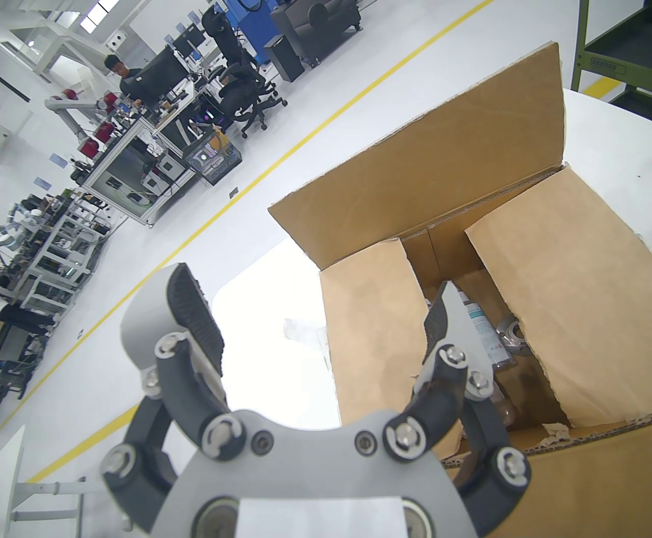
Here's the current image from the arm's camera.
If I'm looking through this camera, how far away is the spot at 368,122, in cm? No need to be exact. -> The depth is 191 centimetres.
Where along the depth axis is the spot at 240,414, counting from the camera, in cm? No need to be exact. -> It's about 6 centimetres away.
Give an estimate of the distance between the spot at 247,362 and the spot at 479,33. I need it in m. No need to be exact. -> I'd say 2.84 metres.
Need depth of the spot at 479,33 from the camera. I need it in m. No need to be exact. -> 1.77 metres or so.
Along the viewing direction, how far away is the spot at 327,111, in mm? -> It's 2352 millimetres away.
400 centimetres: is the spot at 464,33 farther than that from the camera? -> no
